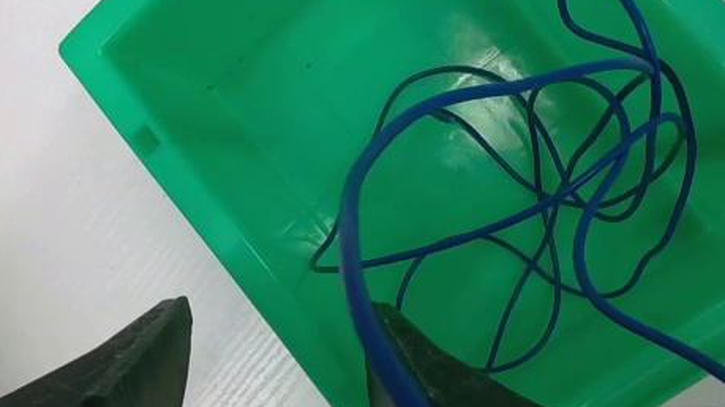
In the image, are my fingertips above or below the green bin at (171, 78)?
below

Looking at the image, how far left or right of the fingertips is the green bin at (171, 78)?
left by 0.033 m

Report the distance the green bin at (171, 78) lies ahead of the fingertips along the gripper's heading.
0.076 m

